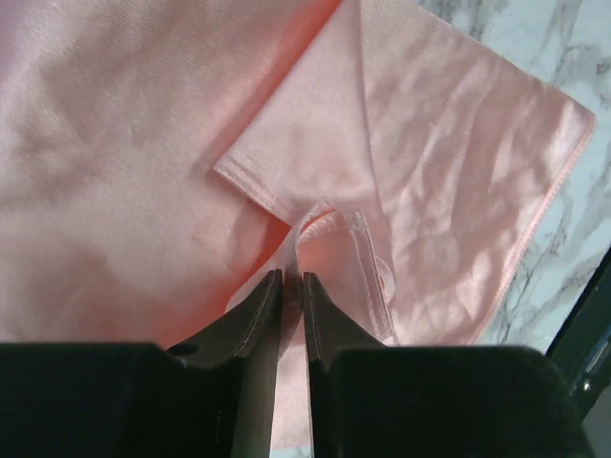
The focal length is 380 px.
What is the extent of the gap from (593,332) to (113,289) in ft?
1.293

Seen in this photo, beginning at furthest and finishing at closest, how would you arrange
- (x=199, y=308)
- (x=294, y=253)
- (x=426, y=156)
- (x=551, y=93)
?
(x=551, y=93) → (x=426, y=156) → (x=199, y=308) → (x=294, y=253)

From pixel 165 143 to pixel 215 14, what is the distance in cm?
4.9

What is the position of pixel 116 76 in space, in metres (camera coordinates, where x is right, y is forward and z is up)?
(-0.065, 0.127, 0.054)

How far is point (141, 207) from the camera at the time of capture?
0.475 ft

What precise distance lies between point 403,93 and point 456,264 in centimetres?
11.3

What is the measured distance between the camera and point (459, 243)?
0.738ft

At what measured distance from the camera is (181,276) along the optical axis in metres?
0.161

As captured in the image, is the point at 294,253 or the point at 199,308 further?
the point at 199,308

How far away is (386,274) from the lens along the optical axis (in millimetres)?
202

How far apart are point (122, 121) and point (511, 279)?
250 millimetres

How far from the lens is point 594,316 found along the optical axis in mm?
330

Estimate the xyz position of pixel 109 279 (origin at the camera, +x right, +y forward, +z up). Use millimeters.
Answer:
(-80, 149, -18)

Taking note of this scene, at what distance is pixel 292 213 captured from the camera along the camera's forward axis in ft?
0.529

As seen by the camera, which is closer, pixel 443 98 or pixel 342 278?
pixel 342 278

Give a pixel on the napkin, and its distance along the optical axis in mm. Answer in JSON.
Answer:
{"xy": [123, 143], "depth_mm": 134}

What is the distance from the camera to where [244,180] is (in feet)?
0.497

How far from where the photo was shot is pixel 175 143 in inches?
5.57
